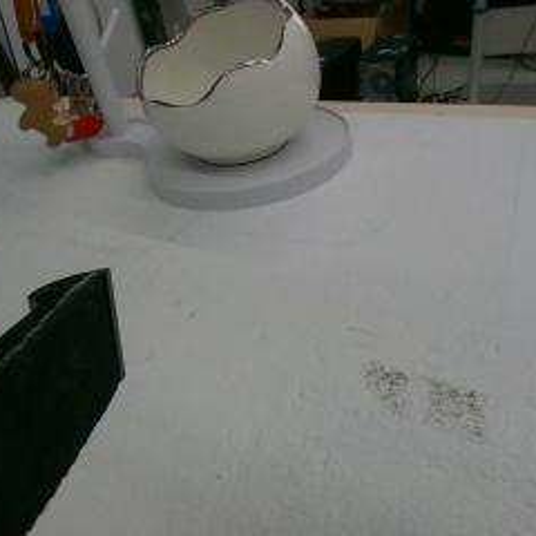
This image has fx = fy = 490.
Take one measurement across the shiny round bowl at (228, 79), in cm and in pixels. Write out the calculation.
Physical size ≈ 12.1 cm
Opposite edges: (164, 136), (307, 29)
Apparent size = √((307 − 164)² + (136 − 29)²) = 179 px
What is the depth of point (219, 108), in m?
0.308
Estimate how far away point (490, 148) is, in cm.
35.9
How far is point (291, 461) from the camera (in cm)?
18.3
